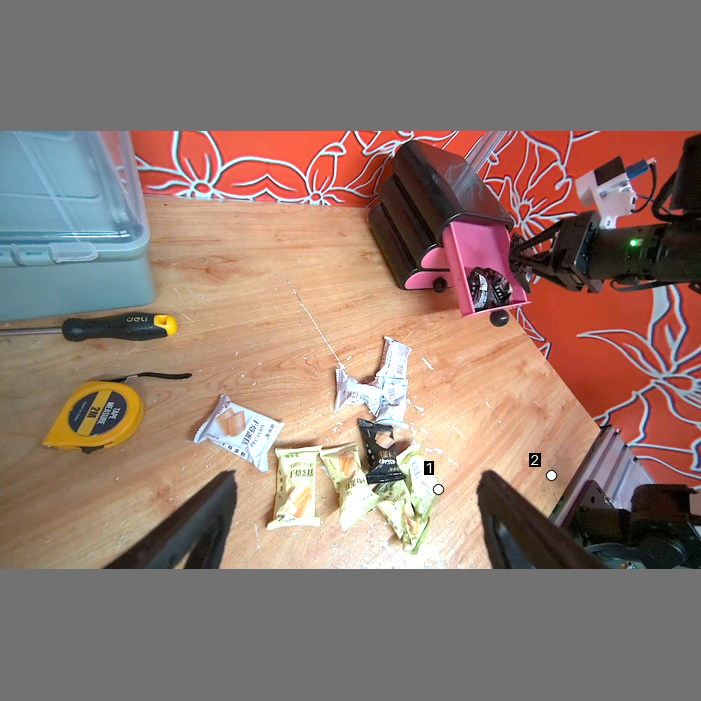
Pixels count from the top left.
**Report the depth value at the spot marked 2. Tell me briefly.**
442 millimetres from the camera.

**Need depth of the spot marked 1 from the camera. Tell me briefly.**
Around 338 millimetres.

